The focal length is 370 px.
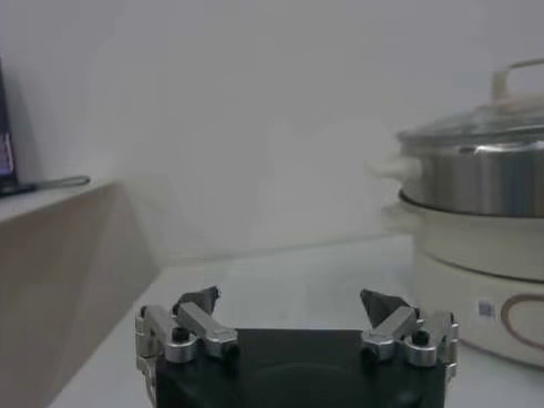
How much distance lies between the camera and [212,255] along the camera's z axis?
785 mm

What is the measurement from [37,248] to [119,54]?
17.91 inches

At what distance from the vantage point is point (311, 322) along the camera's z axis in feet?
1.59

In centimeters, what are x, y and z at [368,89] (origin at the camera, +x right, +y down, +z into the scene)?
(18.9, -22.5, 71.2)

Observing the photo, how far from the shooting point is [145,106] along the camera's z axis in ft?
2.43

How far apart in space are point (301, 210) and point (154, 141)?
0.34 m

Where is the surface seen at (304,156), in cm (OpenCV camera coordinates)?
(6.5, -9.6, 74.3)

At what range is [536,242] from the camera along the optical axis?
0.30 m

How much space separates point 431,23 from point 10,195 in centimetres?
80.0

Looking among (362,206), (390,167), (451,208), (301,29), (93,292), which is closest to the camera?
(451,208)

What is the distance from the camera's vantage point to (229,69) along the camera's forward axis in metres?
0.72

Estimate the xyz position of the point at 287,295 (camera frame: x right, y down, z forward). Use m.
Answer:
(0.024, 0.143, 0.571)

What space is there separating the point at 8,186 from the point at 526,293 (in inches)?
31.43

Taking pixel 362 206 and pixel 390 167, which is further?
pixel 362 206

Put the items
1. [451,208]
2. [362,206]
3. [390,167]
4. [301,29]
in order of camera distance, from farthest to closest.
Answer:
[362,206] → [301,29] → [390,167] → [451,208]

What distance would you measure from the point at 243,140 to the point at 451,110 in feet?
1.37

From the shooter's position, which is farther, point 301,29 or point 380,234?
point 380,234

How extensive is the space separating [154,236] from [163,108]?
0.27 metres

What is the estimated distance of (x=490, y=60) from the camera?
68.6 cm

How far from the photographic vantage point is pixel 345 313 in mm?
492

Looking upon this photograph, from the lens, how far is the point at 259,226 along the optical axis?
30.41 inches

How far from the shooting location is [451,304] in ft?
1.25
